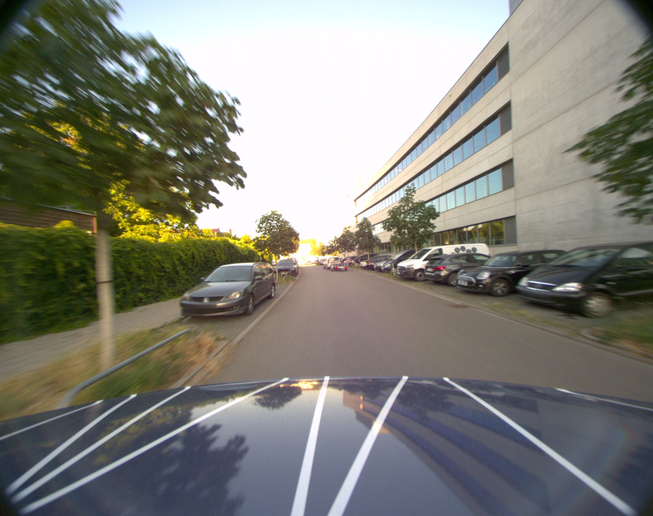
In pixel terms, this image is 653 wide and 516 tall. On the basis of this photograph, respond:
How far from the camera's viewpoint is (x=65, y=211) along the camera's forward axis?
8.02ft

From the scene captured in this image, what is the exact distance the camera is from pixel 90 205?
2888mm

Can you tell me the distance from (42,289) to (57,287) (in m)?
0.26

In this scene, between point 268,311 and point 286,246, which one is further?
point 286,246

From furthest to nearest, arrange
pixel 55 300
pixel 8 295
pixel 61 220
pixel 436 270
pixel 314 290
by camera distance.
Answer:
pixel 314 290
pixel 436 270
pixel 55 300
pixel 8 295
pixel 61 220

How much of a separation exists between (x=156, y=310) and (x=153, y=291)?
98 centimetres

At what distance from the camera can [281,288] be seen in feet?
41.4

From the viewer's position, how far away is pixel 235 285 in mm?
6704

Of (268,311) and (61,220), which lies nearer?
(61,220)

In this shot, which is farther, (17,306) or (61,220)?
(17,306)

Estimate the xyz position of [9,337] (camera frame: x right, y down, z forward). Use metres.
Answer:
(-6.35, 1.59, 4.66)

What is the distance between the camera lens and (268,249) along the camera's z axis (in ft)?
49.9

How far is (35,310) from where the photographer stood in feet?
17.0

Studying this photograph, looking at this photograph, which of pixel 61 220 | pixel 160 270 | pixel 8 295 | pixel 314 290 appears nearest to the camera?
pixel 61 220

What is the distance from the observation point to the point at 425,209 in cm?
1601

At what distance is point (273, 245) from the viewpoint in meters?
13.8

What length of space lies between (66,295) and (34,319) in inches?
31.3

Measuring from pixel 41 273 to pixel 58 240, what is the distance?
0.84m

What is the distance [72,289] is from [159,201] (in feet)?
17.8

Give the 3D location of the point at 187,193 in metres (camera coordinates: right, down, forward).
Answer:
(-1.85, -0.86, 3.12)

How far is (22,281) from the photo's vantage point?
5012 millimetres

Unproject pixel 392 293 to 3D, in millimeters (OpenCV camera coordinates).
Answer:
(2916, 1585, 10109)

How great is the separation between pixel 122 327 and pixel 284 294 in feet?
19.0
